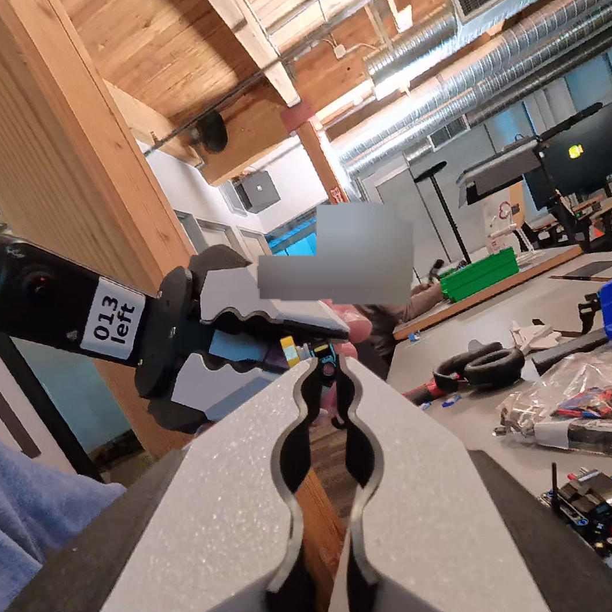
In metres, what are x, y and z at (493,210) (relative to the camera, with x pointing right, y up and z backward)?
(0.910, 0.413, -2.346)

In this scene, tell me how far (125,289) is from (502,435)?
45.8 cm

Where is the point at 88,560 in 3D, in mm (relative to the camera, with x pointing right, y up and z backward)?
(-33, -39, -66)

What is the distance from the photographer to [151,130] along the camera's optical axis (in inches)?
186.61

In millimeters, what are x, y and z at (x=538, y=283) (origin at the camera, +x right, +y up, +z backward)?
(781, 49, -1571)

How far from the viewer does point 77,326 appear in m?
0.248

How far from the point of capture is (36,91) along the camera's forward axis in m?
0.706

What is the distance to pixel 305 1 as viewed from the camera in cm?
466.9

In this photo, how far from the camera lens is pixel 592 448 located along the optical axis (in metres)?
0.408

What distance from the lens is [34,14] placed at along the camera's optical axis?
76.0 cm

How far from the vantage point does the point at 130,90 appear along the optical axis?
4.594 metres

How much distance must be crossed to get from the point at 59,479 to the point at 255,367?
309mm

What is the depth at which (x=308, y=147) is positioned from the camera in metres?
5.414

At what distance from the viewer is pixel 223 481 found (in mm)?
82
